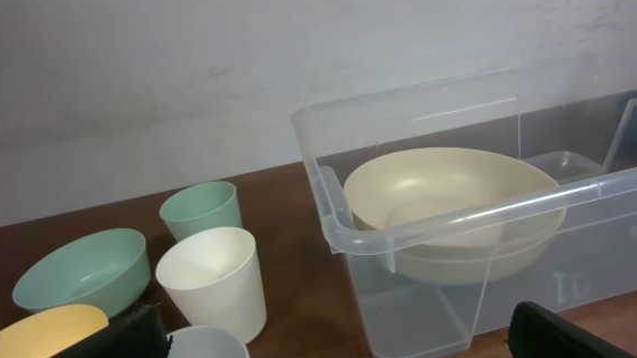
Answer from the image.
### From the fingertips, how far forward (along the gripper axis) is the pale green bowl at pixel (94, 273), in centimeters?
26.2 cm

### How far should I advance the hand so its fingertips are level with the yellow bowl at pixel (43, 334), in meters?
0.148 m

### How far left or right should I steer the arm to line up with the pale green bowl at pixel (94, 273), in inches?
left: 11.3 in

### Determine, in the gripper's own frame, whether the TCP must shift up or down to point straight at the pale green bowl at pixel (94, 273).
down

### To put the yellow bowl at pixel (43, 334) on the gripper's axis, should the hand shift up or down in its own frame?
down

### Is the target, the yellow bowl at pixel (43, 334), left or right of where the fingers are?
left

